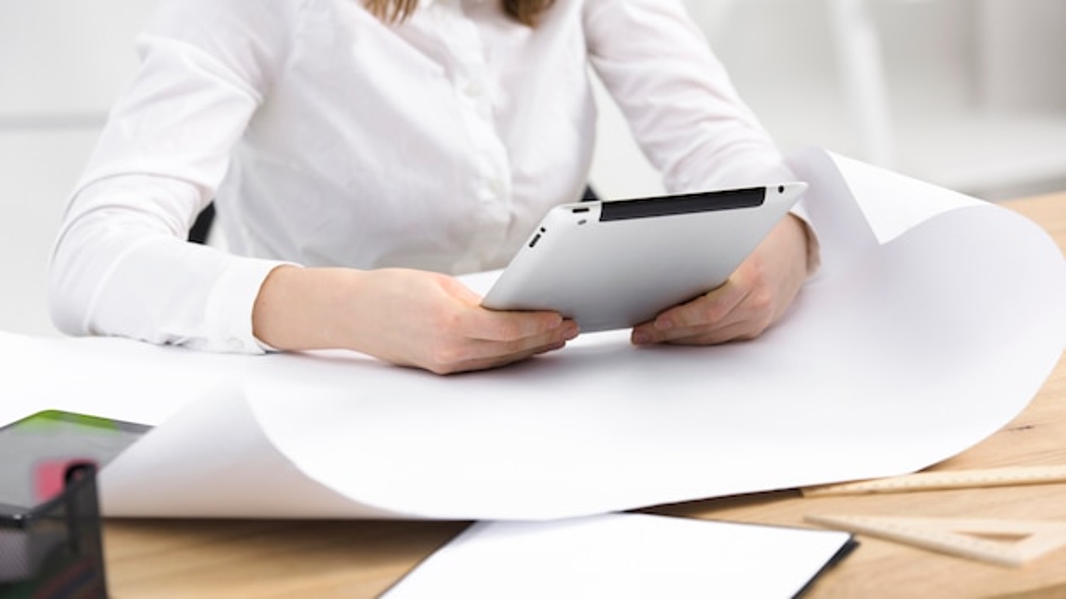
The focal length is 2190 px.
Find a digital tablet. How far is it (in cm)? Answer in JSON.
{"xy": [636, 254], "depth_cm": 159.0}
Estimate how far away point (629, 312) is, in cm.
171.3
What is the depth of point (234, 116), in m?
1.981
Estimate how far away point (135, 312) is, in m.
1.756
